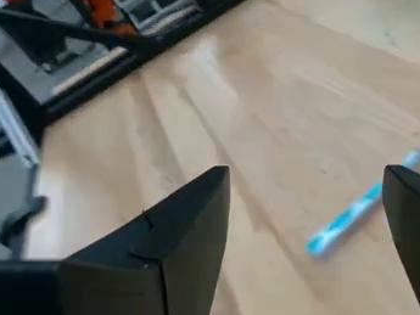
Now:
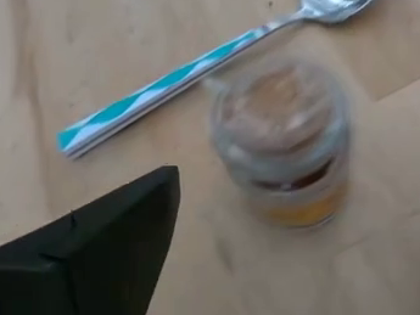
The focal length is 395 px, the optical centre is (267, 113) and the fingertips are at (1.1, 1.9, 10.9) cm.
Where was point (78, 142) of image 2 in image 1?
[325, 244]
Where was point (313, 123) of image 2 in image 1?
out of view
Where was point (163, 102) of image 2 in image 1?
[369, 210]
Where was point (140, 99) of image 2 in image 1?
[356, 209]
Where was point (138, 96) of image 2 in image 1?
[352, 209]
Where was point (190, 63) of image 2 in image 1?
[377, 182]
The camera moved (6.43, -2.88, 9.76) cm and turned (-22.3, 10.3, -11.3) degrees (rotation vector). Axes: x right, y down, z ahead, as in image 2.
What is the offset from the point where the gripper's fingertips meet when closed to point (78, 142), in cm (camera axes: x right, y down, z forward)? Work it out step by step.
In image 1: (325, 244)
Lens distortion: small
Corrected for the turn = (325, 244) rotated by (22.3, -10.3, 11.3) degrees = (242, 87)
Disparity in x = 242 - 78 = 164 px
Pixels from centre = 242 - 267 = -25 px
Depth = (focal length × move right - pixels from centre × move ahead) / disparity = (395 × 6.43 - (-25) × 9.76) / 164 = (2539.85 - (-244)) / 164 = 2783.85 / 164 = 17.0 cm
Right of the camera = (x - centre x) × depth / focal length = (78 - 267) × 17.0 / 395 = -8.1 cm
Down from the camera = (y - centre y) × depth / focal length = (142 - 113) × 17.0 / 395 = 1.2 cm
Offset = (right, down, depth) - fingertips = (-8.1, 1.2, 17.0) - (1.1, 1.9, 10.9) = (-9.2, -0.7, 6.1) cm
Would closing now pinch that exact spot? no
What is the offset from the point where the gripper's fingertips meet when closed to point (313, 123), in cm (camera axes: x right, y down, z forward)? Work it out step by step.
In image 1: out of view, so can't triangulate
Depth by eye ≈ 10.7 cm
Right of the camera = (x - centre x) × depth / focal length = (313 - 267) × 10.7 / 395 = 1.2 cm
Down from the camera = (y - centre y) × depth / focal length = (123 - 113) × 10.7 / 395 = 0.3 cm
Offset = (right, down, depth) - fingertips = (1.2, 0.3, 10.7) - (1.1, 1.9, 10.9) = (0.1, -1.6, -0.2) cm
Would closing now pinch that exact spot? maybe
